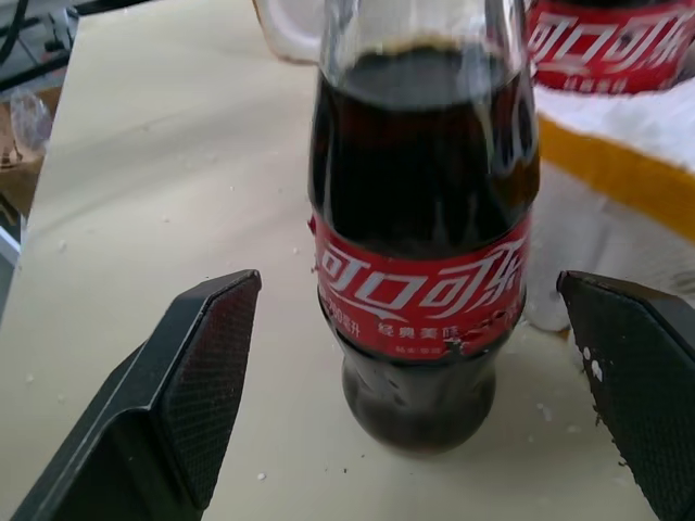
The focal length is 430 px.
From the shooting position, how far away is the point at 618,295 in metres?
0.080

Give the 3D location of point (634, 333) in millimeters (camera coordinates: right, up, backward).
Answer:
(52, -13, -75)

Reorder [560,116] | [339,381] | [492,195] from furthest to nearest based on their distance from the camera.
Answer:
[339,381] > [560,116] > [492,195]

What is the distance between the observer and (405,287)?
0.098 metres

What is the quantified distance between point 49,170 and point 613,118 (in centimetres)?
36.1

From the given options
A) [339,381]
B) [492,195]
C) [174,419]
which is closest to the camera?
[174,419]

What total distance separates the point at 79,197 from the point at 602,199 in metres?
0.308

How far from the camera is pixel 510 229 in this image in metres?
0.096

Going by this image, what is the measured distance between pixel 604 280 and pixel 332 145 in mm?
64

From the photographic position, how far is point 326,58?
8.9cm

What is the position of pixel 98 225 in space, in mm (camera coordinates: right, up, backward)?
(-155, 22, -268)

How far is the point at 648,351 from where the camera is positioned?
71mm

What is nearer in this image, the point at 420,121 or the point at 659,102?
the point at 420,121

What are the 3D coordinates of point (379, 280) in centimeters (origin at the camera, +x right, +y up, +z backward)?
(0.8, -0.5, -9.9)

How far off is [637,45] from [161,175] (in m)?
0.274

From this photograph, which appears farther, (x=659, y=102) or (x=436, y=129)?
(x=659, y=102)

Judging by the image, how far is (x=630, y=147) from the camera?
4.20 inches

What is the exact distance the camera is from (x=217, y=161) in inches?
11.76

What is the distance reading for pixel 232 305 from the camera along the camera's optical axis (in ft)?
0.276

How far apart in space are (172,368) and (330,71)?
64 mm

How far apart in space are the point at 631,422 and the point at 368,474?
101 millimetres

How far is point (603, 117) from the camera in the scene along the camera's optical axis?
0.392 ft

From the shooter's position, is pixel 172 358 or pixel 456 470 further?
pixel 456 470
